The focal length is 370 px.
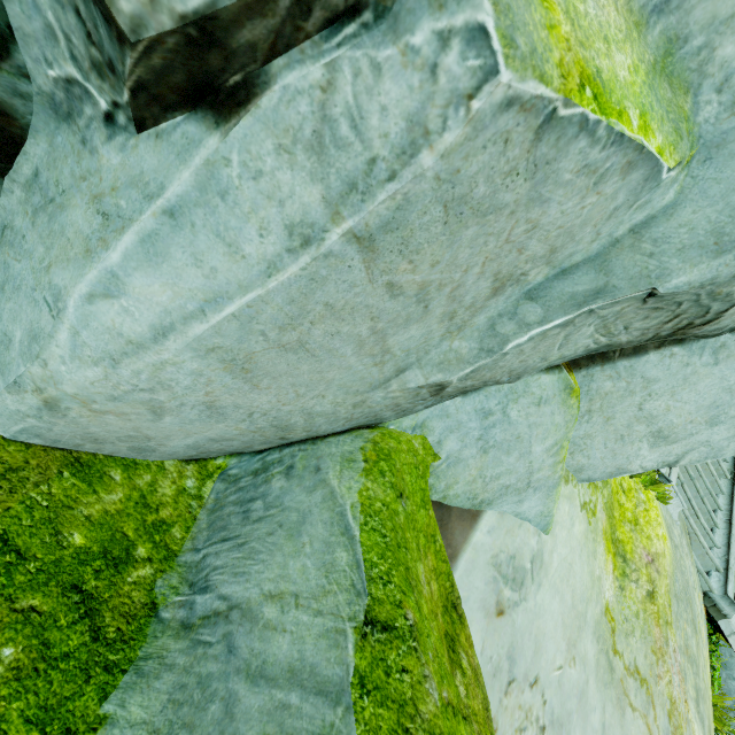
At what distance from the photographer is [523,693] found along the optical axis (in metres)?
1.97

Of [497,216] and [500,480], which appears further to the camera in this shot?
[500,480]

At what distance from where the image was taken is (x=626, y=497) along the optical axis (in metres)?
3.64

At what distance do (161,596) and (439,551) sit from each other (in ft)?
4.04

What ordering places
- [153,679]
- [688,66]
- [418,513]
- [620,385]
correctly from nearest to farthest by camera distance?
[688,66] → [153,679] → [418,513] → [620,385]

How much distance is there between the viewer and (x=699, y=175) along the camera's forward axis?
1.10m

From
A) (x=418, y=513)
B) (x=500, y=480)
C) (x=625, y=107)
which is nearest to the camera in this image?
(x=625, y=107)

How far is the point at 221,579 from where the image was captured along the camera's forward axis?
133 centimetres

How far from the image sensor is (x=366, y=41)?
73cm

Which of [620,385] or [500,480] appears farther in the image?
[620,385]

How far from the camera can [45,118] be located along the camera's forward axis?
94cm

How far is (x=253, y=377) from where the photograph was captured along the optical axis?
3.90ft

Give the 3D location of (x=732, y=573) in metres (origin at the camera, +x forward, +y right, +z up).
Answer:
(5.83, 5.78, -3.27)

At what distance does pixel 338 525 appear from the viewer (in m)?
1.36

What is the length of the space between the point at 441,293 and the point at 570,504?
2.25 meters

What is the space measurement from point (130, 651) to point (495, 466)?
1.77 m

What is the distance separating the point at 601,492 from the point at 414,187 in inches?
130

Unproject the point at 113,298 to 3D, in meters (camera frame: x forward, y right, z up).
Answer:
(0.94, -0.65, 0.18)

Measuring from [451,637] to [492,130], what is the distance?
1924mm

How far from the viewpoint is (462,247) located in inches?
39.6

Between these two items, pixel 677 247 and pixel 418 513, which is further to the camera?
pixel 418 513

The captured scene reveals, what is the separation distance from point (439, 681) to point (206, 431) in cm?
120

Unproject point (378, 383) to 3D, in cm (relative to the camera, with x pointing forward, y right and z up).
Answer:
(144, 4, -6)
